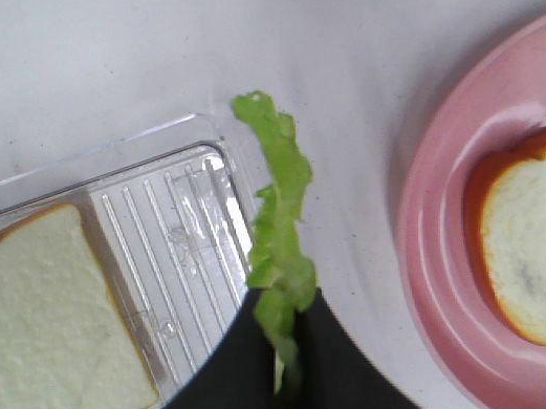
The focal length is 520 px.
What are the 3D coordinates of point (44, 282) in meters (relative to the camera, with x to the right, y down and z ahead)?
(-0.098, 0.033, 0.226)

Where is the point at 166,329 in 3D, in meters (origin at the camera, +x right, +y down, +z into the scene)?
(-0.055, 0.064, 0.270)

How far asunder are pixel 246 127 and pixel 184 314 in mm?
101

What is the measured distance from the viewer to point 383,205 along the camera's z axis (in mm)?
255

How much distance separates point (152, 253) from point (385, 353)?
13.0cm

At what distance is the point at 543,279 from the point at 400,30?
130mm

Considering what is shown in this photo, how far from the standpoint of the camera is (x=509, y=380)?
26.0 cm

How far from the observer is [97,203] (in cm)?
25.7

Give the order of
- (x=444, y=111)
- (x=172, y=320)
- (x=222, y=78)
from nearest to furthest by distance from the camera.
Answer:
(x=444, y=111) < (x=222, y=78) < (x=172, y=320)

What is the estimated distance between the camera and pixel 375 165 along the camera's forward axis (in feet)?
0.82

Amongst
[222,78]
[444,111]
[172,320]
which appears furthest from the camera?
[172,320]

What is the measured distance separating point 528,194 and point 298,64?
119mm

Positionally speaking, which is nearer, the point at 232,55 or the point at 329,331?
the point at 329,331

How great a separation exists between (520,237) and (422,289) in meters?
0.05

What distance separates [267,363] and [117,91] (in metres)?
0.19

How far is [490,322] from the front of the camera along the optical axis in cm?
25.8

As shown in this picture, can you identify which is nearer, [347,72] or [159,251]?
[347,72]

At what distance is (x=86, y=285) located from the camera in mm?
241

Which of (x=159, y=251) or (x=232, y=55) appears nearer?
(x=232, y=55)

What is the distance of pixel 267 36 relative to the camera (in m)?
0.24

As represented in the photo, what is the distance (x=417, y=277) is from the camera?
0.25 metres

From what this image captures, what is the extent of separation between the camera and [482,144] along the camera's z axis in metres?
0.24

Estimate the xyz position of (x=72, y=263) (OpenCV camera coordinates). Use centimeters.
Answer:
(-9.0, 2.7, 23.7)
